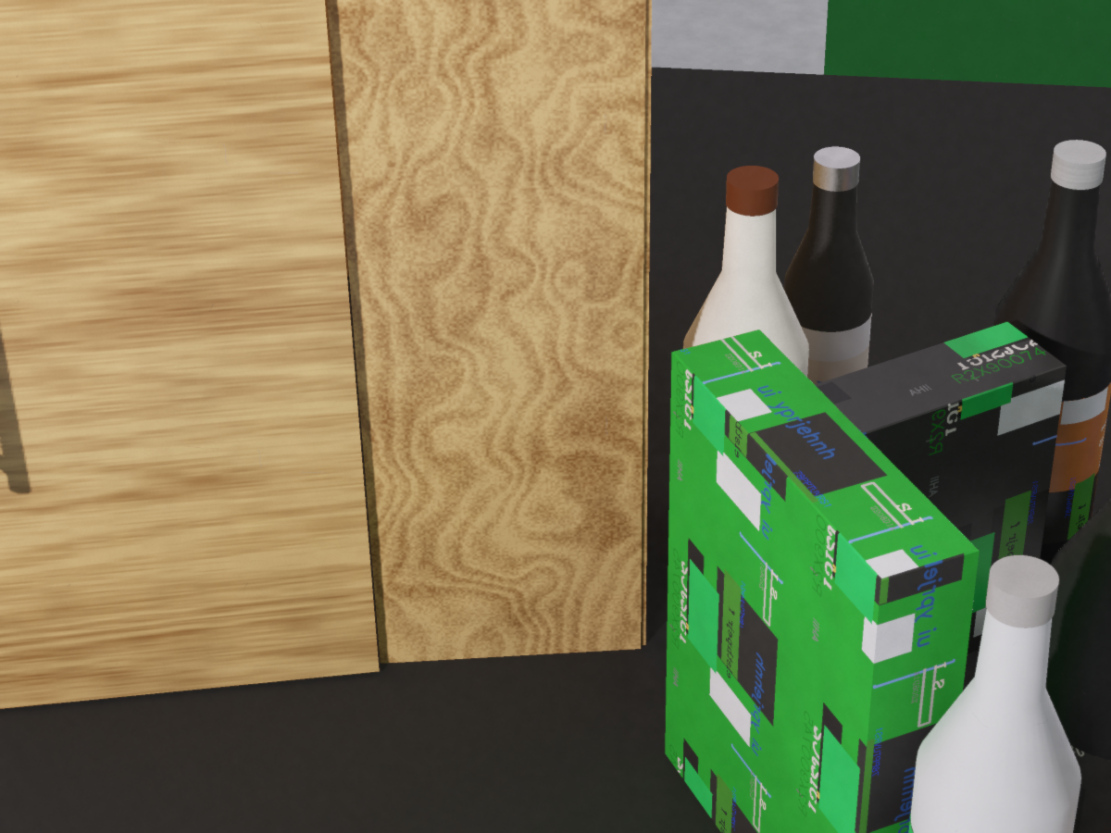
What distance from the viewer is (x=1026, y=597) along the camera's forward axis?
953mm

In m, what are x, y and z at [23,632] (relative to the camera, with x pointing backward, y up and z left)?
(-1.318, -0.129, 0.318)

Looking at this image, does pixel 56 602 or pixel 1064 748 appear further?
pixel 56 602

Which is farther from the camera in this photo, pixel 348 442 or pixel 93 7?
pixel 348 442

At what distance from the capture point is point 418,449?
1.291 m

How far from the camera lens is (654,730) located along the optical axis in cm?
132.7

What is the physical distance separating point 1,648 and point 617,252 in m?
0.445

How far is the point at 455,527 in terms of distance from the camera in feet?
4.347

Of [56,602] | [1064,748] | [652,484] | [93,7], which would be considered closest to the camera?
[1064,748]

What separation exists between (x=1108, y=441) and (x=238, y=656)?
0.641m

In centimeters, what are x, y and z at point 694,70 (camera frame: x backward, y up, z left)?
(-207.4, 32.6, -13.1)

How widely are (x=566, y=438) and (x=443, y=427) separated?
0.072 meters

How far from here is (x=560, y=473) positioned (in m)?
1.308

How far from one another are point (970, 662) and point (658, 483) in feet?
0.881

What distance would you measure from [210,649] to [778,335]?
394 millimetres

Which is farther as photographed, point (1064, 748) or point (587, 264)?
point (587, 264)

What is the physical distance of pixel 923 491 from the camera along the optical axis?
127.9 centimetres

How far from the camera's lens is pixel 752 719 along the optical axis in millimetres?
1170

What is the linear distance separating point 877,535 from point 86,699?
1.851 ft

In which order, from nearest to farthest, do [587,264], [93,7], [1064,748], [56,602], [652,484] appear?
1. [1064,748]
2. [93,7]
3. [587,264]
4. [56,602]
5. [652,484]

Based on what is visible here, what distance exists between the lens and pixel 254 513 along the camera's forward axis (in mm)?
1290

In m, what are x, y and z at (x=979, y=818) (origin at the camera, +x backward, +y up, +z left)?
(-1.001, -0.183, -0.193)

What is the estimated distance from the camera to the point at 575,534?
1.334 meters
